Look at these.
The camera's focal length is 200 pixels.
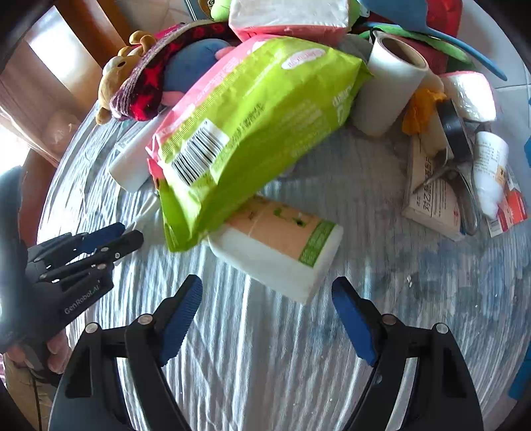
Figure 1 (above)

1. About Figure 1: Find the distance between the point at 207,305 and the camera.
Approximately 0.15 m.
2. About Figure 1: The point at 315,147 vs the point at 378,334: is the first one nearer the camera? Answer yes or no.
No.
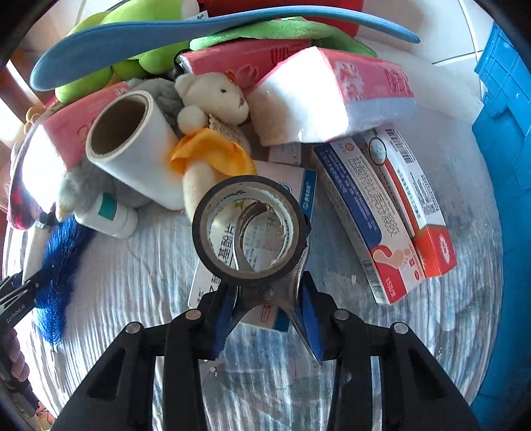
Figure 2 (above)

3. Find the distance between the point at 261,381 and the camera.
Approximately 0.12 m.
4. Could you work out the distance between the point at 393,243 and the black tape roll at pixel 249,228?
Approximately 0.10 m.
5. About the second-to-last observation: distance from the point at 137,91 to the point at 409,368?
Approximately 0.36 m.
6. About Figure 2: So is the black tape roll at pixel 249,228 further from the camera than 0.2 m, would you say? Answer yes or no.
No.
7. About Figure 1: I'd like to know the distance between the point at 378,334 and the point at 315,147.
Approximately 0.16 m.
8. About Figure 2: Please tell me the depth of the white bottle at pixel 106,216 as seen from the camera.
Approximately 0.13 m.
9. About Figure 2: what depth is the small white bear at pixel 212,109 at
Approximately 0.11 m.
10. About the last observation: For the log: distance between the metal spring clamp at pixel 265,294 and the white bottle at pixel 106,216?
Approximately 0.13 m.
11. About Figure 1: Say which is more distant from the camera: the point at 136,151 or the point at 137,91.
The point at 136,151.
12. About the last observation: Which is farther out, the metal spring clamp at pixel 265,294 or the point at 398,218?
The point at 398,218.
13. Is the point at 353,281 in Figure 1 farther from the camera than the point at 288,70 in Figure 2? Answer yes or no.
Yes.
